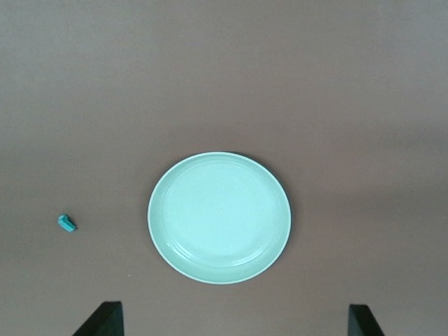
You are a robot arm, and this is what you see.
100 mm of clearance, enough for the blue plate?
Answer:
No
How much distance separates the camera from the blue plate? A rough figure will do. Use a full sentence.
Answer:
Measured from the camera, the blue plate is 551 mm away.
